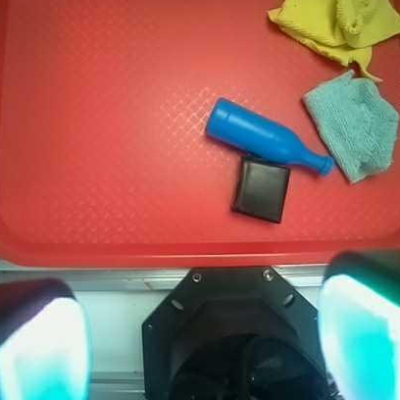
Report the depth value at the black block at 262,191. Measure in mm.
~275 millimeters.
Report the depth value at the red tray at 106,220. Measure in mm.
~285 millimeters.
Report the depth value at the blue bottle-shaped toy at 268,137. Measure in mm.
~266 millimeters.
